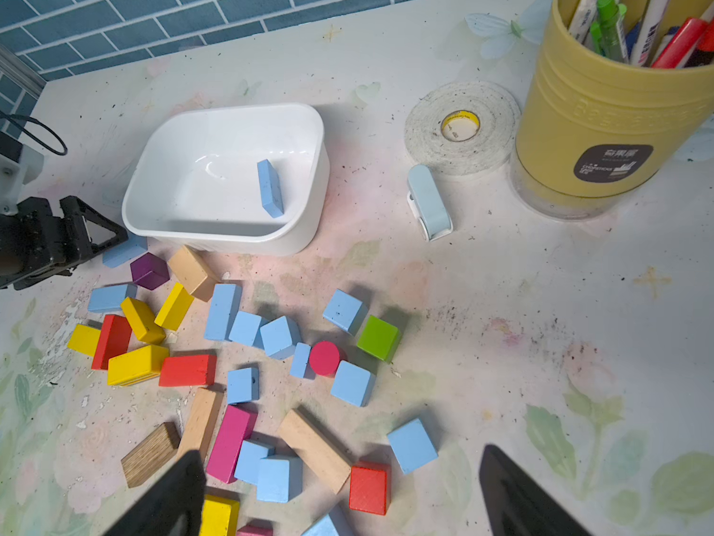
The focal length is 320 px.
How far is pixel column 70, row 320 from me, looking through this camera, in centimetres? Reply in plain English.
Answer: In this image, the depth of pixel column 70, row 320 is roughly 41.5 cm.
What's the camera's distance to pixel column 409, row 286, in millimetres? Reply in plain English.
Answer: Pixel column 409, row 286 sits 332 mm from the camera.
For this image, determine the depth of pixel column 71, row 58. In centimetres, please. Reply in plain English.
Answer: Along the camera's viewing axis, pixel column 71, row 58 is 63.5 cm out.
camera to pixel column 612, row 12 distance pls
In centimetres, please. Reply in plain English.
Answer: Measured from the camera, pixel column 612, row 12 is 21.5 cm away.
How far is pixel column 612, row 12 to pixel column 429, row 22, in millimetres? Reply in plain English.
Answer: A straight line from pixel column 612, row 12 to pixel column 429, row 22 would be 305 mm long.
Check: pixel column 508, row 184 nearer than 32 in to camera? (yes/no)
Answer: yes
